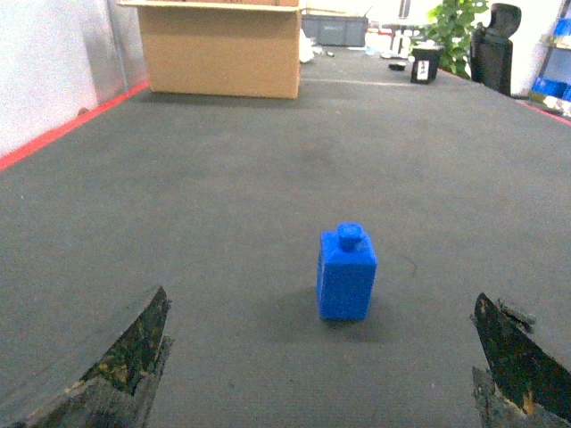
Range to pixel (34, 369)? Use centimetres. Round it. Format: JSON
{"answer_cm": 28}
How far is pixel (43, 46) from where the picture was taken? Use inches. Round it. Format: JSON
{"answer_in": 30}
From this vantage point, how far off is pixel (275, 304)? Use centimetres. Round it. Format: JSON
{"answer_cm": 35}
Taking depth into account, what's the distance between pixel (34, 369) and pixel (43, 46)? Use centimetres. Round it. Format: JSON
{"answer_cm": 76}
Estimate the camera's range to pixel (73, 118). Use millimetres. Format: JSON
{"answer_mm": 873}
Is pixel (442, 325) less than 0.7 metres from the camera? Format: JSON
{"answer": true}
